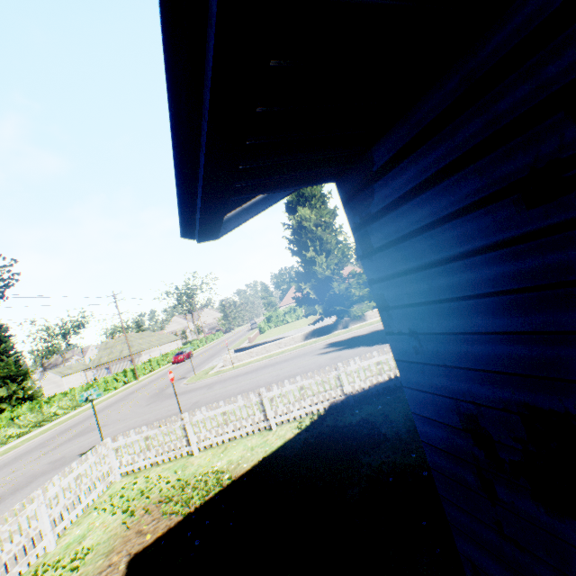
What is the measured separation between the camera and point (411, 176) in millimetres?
1800

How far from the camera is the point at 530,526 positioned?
5.63 feet

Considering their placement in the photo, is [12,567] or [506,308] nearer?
[506,308]

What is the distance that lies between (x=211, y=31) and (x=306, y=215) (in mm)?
23329

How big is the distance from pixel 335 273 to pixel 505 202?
2290 centimetres

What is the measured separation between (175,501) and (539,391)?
7.62m

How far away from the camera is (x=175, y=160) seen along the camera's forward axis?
147 cm

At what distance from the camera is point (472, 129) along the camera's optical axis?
141 cm

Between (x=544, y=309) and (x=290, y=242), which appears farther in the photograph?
(x=290, y=242)

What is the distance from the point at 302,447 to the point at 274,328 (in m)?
43.9

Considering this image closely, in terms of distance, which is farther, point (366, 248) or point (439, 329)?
point (366, 248)

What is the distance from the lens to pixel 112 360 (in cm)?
5834

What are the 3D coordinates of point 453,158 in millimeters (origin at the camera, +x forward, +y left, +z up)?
(1534, -880, 688)

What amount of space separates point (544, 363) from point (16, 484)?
681 inches

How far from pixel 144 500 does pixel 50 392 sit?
272ft

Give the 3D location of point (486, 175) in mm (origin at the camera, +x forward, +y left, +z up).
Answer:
(1408, -970, 548)

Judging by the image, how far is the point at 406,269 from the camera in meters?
2.05

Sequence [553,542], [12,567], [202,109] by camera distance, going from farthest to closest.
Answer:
[12,567] > [553,542] > [202,109]

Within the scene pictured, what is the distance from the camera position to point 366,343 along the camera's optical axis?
1647 centimetres

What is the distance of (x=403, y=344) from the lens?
230 cm

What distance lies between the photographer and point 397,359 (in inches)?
95.4

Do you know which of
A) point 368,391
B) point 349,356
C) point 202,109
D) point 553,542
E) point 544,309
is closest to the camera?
point 202,109

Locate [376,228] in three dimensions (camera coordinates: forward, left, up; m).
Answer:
(2.21, -0.68, 0.46)
